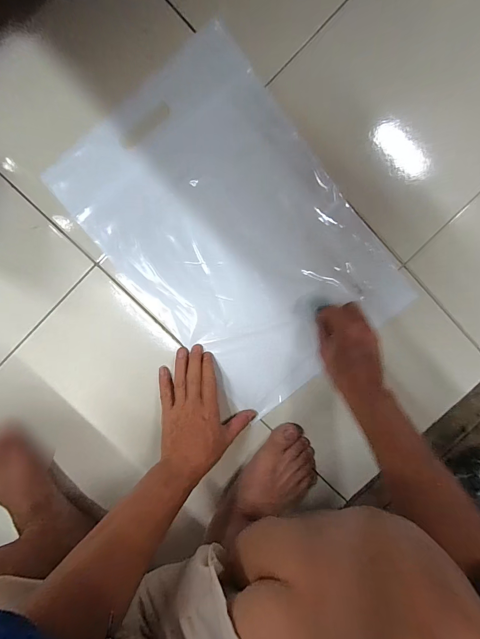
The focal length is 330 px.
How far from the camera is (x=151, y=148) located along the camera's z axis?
0.431 m

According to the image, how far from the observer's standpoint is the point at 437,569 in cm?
16.7

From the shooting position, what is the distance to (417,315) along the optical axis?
465 mm

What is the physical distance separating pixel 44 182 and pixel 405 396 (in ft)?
1.884

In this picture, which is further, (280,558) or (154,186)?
(154,186)

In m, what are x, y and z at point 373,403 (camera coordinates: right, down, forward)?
(0.149, 0.094, 0.371)

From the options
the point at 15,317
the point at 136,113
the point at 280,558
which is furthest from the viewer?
the point at 15,317

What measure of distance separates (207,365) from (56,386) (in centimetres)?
21.8

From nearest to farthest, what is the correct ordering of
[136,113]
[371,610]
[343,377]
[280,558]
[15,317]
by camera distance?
[371,610], [280,558], [343,377], [136,113], [15,317]

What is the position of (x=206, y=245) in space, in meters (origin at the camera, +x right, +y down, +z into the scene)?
(-0.046, -0.101, 0.452)

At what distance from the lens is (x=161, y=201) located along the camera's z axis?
439mm

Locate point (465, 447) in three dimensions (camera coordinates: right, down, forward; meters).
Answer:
(0.335, 0.190, 0.494)

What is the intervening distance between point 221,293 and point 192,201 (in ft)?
0.419

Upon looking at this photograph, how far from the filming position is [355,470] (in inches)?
20.22

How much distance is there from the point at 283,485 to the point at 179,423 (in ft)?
0.585

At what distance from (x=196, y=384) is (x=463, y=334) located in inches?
15.26

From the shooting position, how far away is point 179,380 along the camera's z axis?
18.03 inches

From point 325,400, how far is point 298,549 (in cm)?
28.9

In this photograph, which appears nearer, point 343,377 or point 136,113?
point 343,377

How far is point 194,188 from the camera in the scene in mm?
434

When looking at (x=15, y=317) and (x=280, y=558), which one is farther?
(x=15, y=317)

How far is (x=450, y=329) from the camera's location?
474 mm

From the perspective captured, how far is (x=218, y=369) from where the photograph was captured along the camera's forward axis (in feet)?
1.571
